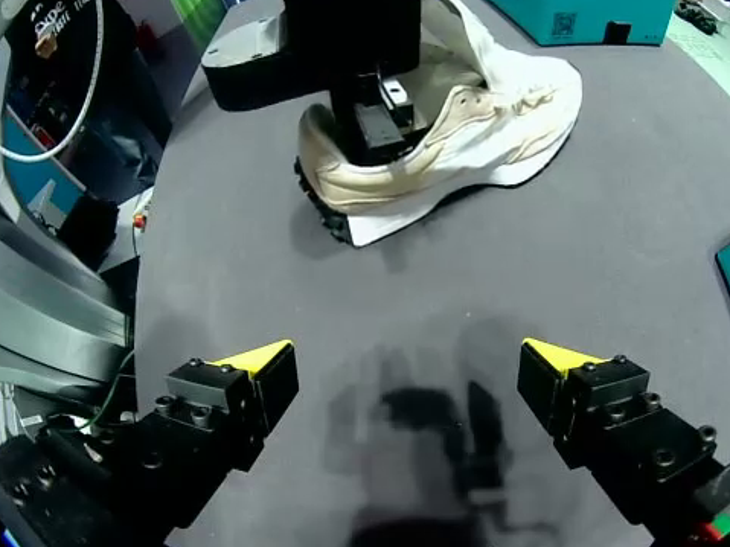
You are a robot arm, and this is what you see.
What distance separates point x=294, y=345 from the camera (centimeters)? 26.0 centimeters
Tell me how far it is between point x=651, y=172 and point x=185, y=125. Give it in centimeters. 65.6 centimeters
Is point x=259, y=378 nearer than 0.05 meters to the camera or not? no
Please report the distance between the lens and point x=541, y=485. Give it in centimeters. 17.5 centimeters
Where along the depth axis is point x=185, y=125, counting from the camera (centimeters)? 43.6 centimeters
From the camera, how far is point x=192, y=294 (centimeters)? 30.6 centimeters
